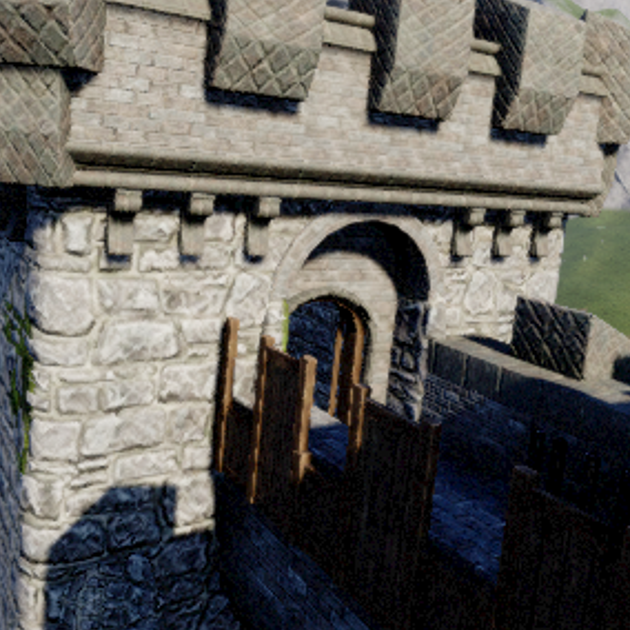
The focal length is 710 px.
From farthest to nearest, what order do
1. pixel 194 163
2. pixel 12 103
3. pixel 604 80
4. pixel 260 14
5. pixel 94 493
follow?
pixel 604 80 > pixel 94 493 > pixel 194 163 > pixel 260 14 > pixel 12 103

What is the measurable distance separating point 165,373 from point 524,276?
7.14 m

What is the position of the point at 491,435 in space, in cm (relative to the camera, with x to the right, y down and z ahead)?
(264, 178, 1121)

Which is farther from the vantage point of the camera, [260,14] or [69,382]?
[69,382]

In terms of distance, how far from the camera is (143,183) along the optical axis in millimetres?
8408

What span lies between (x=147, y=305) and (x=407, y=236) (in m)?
4.50

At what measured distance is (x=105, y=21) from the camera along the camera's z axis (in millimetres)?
7619

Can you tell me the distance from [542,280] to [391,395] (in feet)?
12.0

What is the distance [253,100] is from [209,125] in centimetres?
71

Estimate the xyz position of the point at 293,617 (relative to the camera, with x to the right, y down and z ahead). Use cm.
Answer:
(-30, 372, 921)

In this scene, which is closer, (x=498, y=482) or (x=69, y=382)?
(x=69, y=382)

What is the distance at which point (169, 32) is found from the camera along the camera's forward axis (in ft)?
26.5

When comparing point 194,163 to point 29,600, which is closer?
point 194,163

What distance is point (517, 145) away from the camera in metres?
11.8

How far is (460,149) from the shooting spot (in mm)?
11113

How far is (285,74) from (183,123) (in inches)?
56.0

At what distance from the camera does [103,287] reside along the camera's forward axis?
8887mm

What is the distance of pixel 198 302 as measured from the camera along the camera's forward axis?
971cm

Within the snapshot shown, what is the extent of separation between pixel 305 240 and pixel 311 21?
10.3 ft

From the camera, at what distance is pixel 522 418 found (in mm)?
10717

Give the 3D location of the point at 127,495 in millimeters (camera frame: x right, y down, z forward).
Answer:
(-2591, 2436, 9813)

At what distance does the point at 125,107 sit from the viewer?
7994 millimetres

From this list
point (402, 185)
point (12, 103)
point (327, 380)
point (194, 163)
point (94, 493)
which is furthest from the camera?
point (327, 380)
